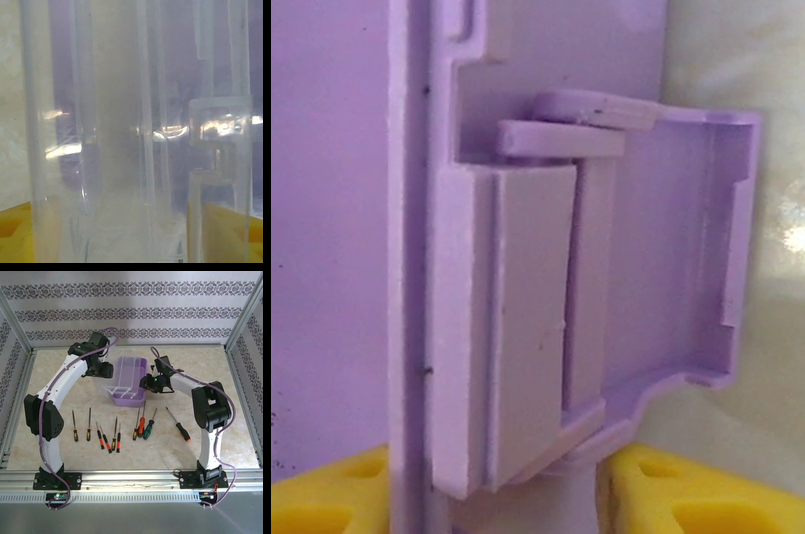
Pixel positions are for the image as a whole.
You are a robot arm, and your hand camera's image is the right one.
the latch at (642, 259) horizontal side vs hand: right
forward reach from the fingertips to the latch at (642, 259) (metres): 0.007
